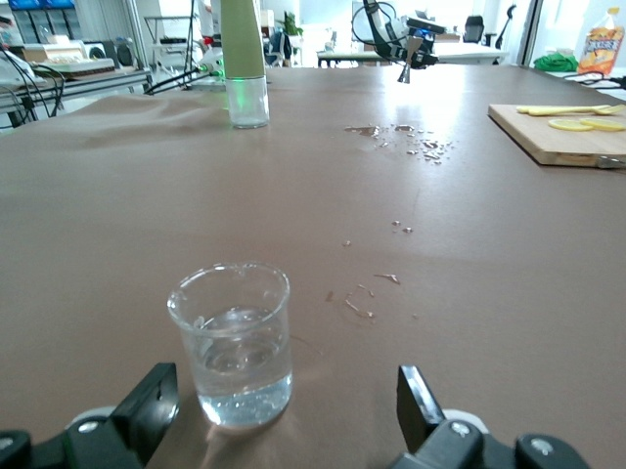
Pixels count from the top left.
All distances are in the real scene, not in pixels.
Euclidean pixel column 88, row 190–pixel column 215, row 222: 0.188m
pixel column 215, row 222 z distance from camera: 0.344m
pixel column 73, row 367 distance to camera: 0.195m
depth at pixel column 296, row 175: 0.450m
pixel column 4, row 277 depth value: 0.271m
